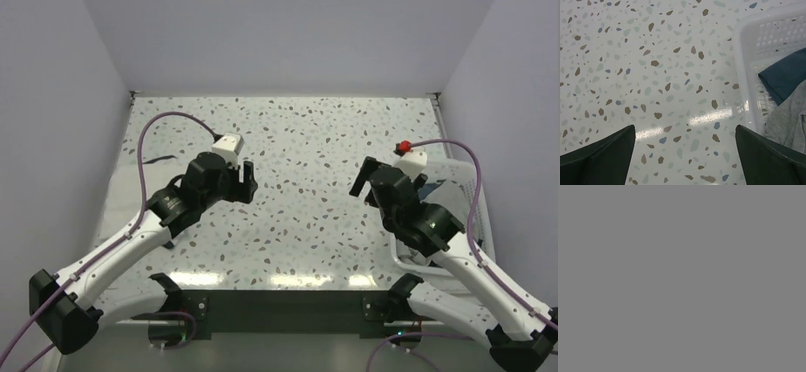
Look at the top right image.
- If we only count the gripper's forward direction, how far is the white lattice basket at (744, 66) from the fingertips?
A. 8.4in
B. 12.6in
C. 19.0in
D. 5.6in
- D
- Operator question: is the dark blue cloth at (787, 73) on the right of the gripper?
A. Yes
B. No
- A
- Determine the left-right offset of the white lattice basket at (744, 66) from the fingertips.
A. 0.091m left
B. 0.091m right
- B
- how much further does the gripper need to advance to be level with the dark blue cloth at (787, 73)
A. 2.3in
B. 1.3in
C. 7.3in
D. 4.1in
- C
